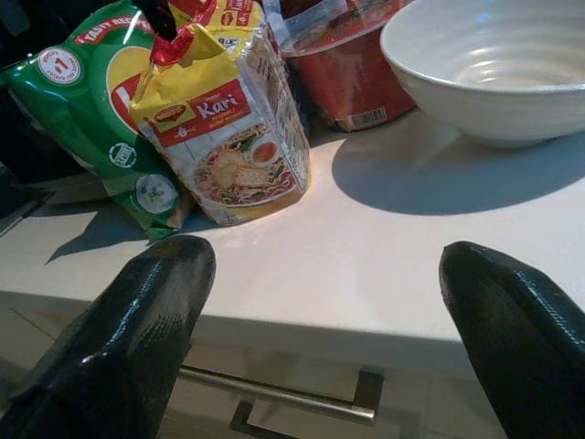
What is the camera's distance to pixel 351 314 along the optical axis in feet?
0.640

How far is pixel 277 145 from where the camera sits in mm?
261

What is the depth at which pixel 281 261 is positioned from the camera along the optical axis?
24.7 centimetres

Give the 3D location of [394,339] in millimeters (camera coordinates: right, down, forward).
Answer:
(48, 59, 180)

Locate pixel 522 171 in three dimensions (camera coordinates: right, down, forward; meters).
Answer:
(0.137, -0.029, 0.223)

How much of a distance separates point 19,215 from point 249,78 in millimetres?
492

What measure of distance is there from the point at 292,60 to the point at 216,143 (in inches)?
4.38

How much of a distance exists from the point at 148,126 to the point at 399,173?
7.05 inches

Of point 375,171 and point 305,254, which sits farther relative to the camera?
point 375,171

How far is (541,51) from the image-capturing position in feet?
0.874

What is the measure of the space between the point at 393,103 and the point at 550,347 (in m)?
0.289

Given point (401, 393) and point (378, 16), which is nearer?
point (401, 393)

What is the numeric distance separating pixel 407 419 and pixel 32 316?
40.5 centimetres

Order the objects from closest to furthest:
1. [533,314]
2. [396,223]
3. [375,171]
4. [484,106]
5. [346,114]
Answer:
[533,314]
[484,106]
[396,223]
[375,171]
[346,114]

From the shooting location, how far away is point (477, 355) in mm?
81

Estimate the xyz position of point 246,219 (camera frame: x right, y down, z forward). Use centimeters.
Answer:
(-3.9, 0.0, 29.7)

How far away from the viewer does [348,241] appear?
0.237m

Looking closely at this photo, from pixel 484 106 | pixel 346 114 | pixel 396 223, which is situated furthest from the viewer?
pixel 346 114

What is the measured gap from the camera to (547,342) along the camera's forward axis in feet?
0.200

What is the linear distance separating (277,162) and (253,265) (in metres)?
0.076

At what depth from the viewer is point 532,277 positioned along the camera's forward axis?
0.236 feet

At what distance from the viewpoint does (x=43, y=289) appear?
1.135 ft

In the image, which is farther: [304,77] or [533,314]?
[304,77]
